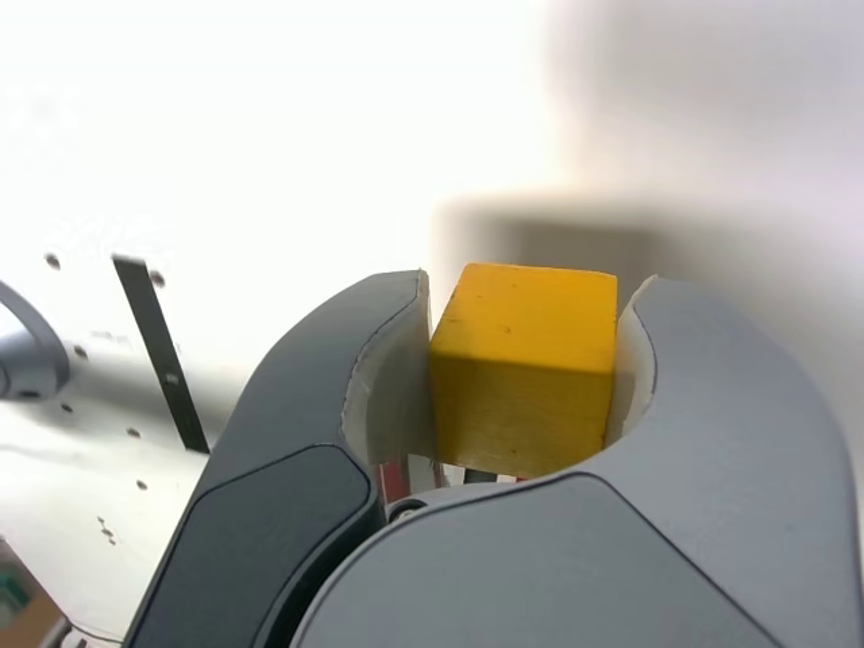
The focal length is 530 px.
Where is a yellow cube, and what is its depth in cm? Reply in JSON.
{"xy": [523, 340], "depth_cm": 11.3}
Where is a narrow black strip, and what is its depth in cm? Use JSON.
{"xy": [132, 273], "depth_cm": 26.9}
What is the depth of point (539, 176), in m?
0.19
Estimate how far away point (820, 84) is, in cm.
15.2
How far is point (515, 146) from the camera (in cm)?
18.4
